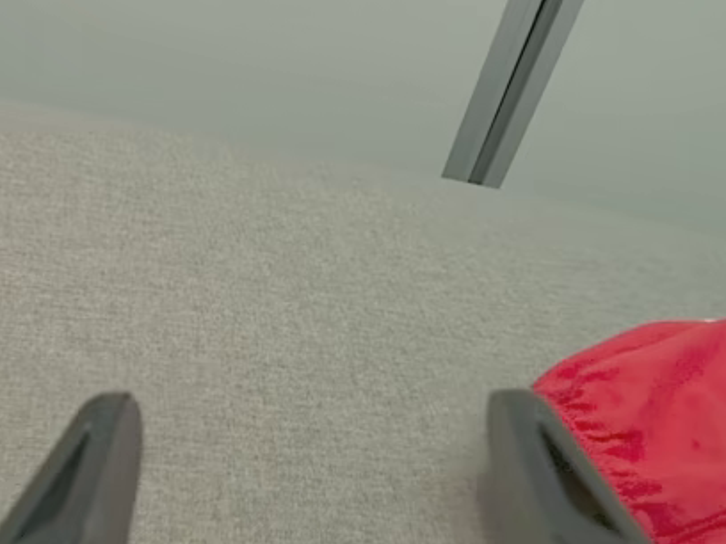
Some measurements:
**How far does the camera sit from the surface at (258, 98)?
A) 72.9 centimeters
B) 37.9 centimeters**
A)

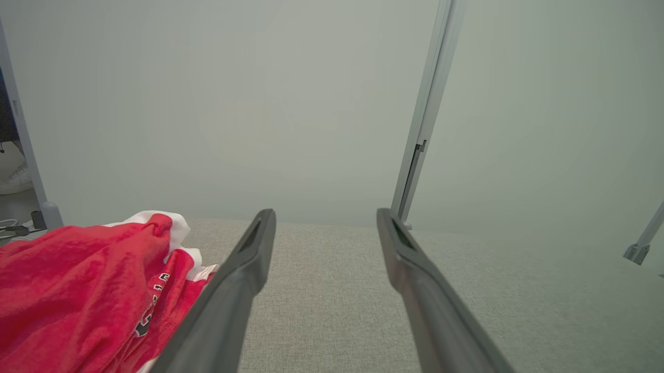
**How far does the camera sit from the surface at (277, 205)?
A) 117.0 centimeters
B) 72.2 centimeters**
B)

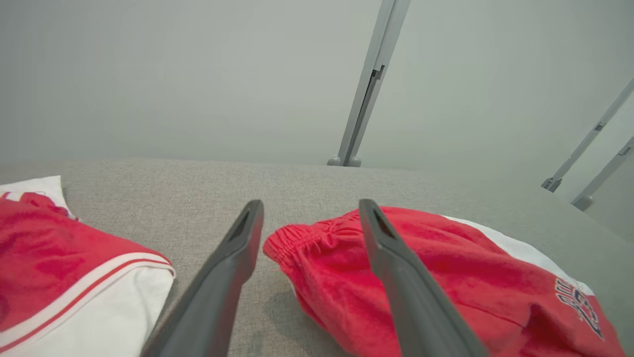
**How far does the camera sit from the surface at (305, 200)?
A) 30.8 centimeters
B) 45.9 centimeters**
A)

